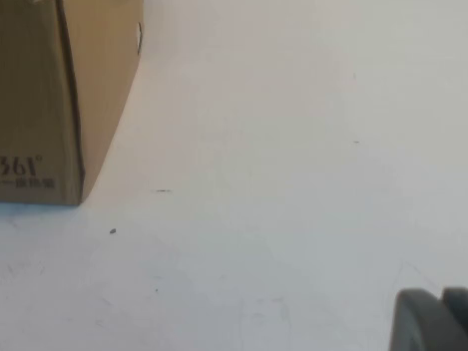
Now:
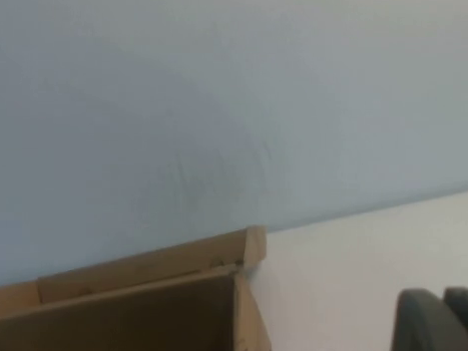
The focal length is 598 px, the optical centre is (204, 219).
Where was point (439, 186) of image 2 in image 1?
out of view
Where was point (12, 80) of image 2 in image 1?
out of view
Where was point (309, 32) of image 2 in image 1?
out of view
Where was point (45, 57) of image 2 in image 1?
out of view
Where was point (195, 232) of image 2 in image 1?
out of view
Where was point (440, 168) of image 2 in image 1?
out of view
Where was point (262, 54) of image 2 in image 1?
out of view
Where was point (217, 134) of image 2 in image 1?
out of view
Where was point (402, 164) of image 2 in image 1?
out of view
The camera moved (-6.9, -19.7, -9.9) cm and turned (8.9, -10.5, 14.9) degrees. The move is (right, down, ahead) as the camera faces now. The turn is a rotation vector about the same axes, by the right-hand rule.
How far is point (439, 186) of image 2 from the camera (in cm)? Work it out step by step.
Same point in image 1: out of view, so can't triangulate
Estimated depth: about 79.0 cm
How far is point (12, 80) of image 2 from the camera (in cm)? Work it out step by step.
Same point in image 1: out of view, so can't triangulate
Estimated depth: about 73.5 cm
